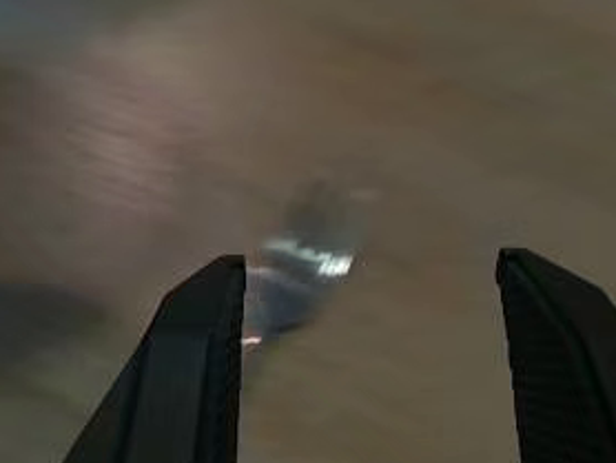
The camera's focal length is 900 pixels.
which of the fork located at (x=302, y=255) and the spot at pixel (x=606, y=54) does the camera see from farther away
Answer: The spot at pixel (x=606, y=54) is the more distant one.
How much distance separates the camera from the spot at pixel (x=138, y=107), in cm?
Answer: 31.3 cm from the camera.
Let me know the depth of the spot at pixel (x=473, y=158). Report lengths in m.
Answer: Roughly 0.331 m.
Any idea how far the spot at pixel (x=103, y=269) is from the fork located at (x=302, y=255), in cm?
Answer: Best guess: 6.1 cm.
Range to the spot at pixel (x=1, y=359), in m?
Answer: That's 0.235 m.
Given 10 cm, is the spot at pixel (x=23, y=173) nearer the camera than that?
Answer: no
